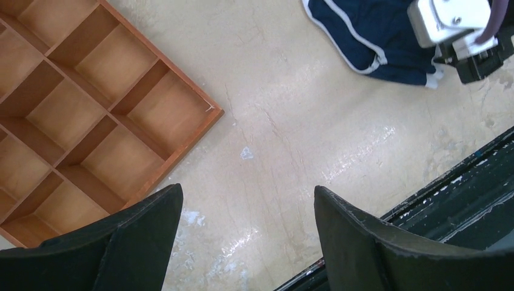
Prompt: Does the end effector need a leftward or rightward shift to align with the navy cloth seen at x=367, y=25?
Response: right

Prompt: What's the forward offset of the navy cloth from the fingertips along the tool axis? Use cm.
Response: 27

